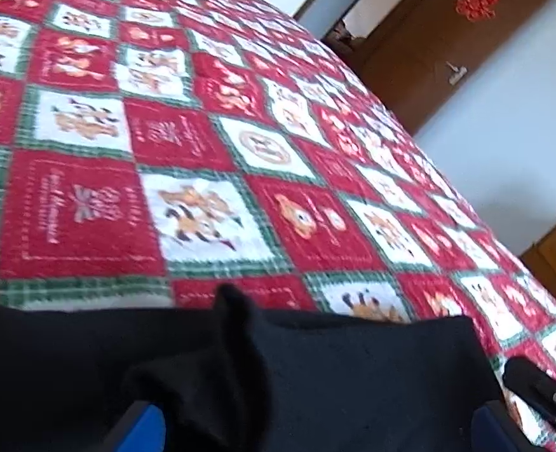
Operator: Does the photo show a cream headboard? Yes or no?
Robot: No
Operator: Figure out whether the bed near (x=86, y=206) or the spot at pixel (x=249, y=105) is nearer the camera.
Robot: I'd say the bed near (x=86, y=206).
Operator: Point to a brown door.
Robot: (x=448, y=47)
